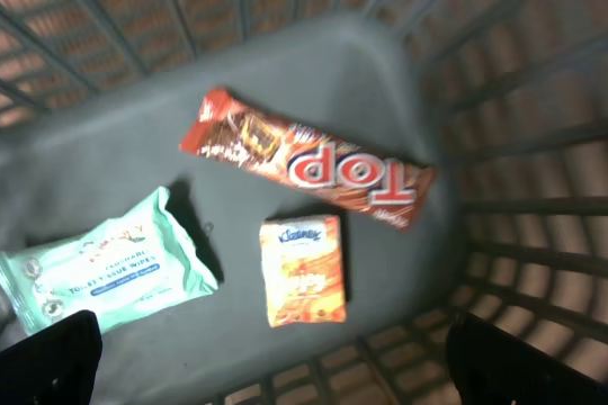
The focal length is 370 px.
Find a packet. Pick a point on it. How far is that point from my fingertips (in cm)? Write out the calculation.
Where the fingertips would meet: at (267, 332), depth ~ 9.5 cm
Packet: at (122, 271), depth ~ 24.1 cm
Ahead = object depth - fingertip depth = 24.1 - 9.5 = 14.6 cm
Right of the fingertips ~ -9.8 cm
Down from the fingertips ~ 1.2 cm
Total distance = sqrt(ahead**2 + right**2 + down**2) = sqrt(14.6**2 + (-9.8)**2 + 1.2**2) = 17.6 cm
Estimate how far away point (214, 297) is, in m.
0.270
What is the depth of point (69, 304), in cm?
24.3
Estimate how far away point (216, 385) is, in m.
0.268
